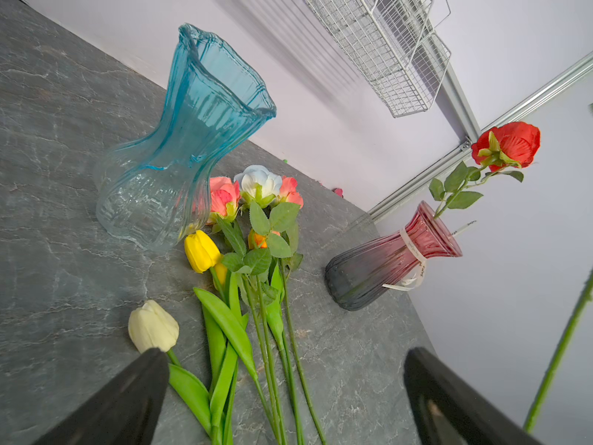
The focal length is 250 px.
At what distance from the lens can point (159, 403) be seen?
0.088m

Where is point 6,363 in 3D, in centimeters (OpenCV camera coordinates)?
(-19.8, 9.0, 15.9)

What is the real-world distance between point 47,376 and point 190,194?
16.4 centimetres

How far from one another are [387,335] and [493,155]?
0.379 metres

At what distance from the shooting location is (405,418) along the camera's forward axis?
45.1cm

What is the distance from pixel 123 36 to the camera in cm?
40.2

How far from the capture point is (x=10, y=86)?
0.820 ft

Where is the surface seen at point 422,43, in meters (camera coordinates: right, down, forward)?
(0.250, -0.336, 0.513)

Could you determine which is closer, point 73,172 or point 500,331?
point 73,172

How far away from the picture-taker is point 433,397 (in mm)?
79

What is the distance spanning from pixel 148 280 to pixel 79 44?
36.5 centimetres

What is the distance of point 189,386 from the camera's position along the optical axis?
0.716 feet

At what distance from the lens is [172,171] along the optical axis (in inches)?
8.47

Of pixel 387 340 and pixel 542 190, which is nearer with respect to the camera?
pixel 387 340

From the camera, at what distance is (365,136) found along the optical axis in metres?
0.711

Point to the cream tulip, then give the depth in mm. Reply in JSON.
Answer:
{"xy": [152, 325], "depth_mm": 205}

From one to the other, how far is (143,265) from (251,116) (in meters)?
0.191
